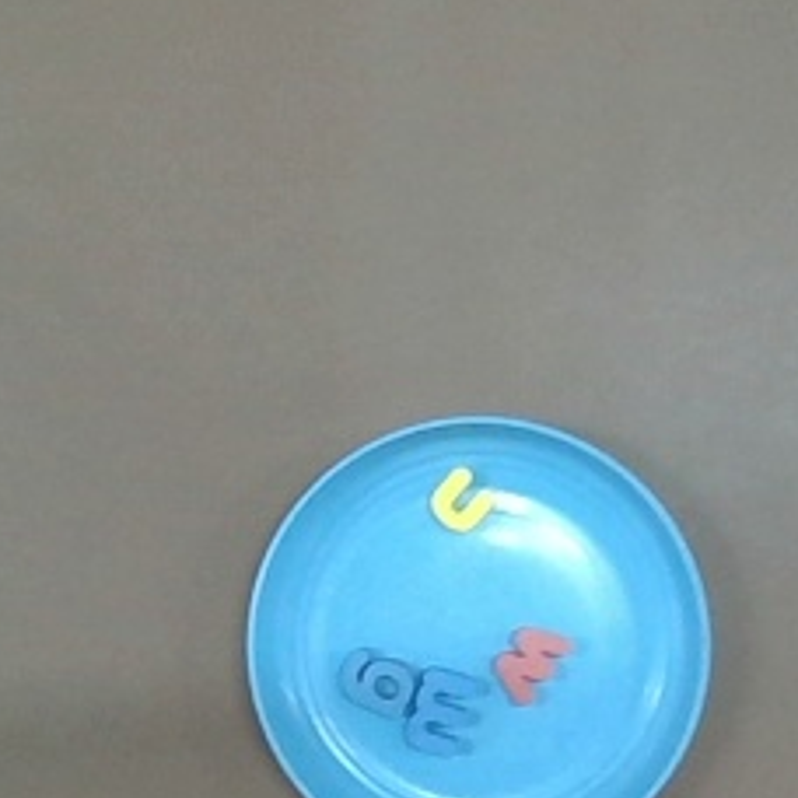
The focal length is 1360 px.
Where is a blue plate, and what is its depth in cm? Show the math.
Pixel: (477, 607)
Edge pixels: (250, 645), (708, 645)
Size in pixels = 708 − 250 = 458 px
Physical size ≈ 19.7 cm
Distance from the camera = focal length × physical size ÷ size in pixels = 1360 × 19.7 ÷ 458 = 58.5 cm
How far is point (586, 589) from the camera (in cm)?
59.3
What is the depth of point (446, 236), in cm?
59.8
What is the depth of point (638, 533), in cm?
58.6
